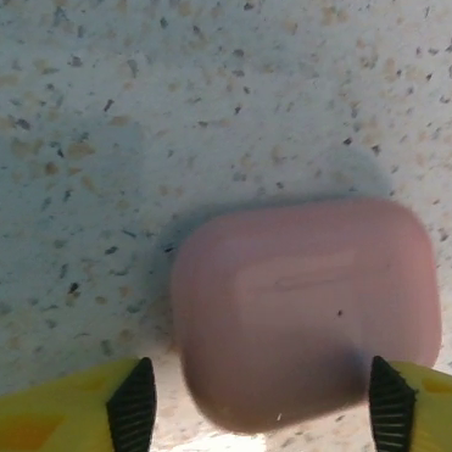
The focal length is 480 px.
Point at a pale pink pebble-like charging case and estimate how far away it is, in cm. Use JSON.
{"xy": [293, 295], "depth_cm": 9.3}
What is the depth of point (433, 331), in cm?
10.8
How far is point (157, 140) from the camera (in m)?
0.100
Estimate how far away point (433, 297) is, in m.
0.108
